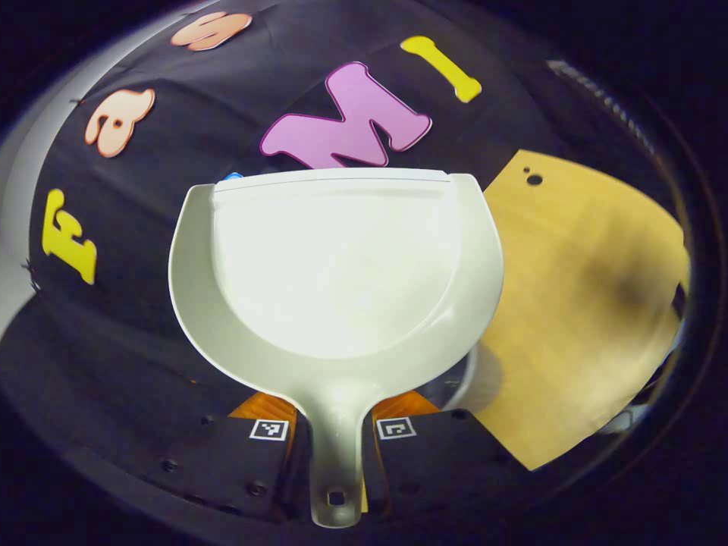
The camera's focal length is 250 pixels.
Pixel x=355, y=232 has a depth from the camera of 5.1in.
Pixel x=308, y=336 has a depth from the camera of 4.8in.
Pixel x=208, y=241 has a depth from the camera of 4.7in.
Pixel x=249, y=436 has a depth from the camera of 2.2in.
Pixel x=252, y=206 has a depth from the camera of 4.9in.
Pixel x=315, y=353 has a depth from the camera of 4.7in.
